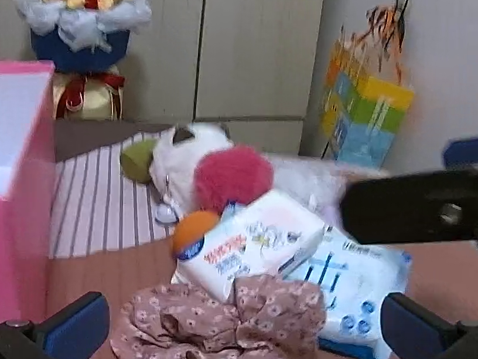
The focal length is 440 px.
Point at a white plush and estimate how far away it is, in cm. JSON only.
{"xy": [176, 161], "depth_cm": 35.0}
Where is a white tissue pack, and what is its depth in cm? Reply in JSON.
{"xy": [266, 238], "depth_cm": 24.6}
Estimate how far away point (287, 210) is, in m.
0.260
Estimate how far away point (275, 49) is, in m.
1.146
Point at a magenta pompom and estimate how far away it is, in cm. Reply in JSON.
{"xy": [234, 175], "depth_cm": 30.4}
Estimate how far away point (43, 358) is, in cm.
7.3
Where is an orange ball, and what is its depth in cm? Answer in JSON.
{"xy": [192, 222], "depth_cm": 29.4}
